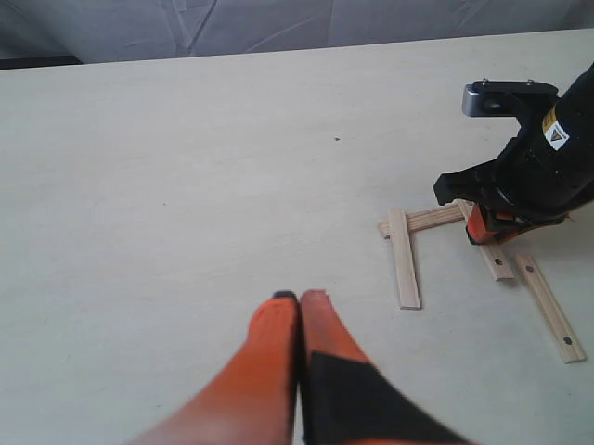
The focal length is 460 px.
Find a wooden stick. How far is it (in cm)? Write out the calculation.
Location: (572, 352)
Edges: (523, 255), (575, 360)
Size in pixels = √((575 - 523)² + (360 - 255)²) = 117 px
Real size ≈ 10.9 cm
Depth = focal length · real size / size in pixels = 460 · 10.9 / 117 = 42.9 cm
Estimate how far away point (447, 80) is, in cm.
67.3
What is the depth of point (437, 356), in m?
0.401
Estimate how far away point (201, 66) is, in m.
0.640
